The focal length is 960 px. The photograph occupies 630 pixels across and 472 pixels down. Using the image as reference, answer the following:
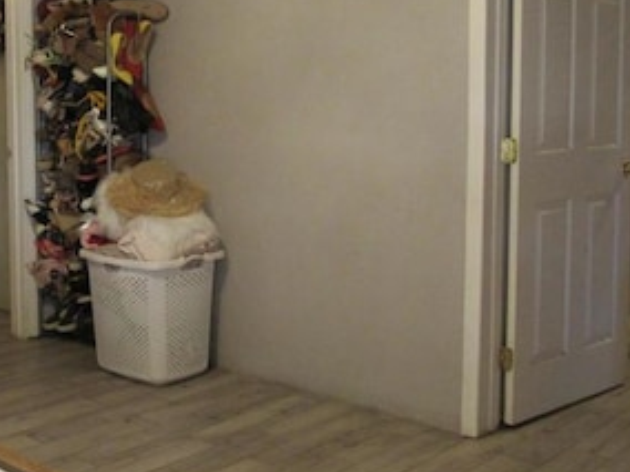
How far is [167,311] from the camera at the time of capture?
13.6 feet

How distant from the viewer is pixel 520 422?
3739 millimetres

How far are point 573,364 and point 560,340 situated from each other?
15cm

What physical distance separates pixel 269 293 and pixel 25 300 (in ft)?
4.67

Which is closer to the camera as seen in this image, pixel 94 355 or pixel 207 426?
pixel 207 426

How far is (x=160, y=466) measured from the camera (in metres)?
3.35

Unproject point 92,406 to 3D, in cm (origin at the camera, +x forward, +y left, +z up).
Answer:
(392, 90, -68)

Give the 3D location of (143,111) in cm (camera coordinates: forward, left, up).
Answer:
(441, 80, 58)

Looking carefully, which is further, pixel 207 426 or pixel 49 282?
pixel 49 282

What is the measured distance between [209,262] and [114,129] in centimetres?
79

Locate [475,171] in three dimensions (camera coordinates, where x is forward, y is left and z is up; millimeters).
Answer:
(3480, -579, 236)

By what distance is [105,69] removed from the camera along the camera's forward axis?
4344 millimetres

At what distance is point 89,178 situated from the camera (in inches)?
180

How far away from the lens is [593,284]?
3993 millimetres

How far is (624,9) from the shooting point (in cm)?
397

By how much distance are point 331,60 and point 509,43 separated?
0.73m

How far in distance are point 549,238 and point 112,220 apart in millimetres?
1857

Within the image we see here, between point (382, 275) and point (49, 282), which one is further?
point (49, 282)

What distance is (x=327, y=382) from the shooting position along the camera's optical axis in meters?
4.07

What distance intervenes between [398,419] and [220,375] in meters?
0.93

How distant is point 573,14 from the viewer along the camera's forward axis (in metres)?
3.68
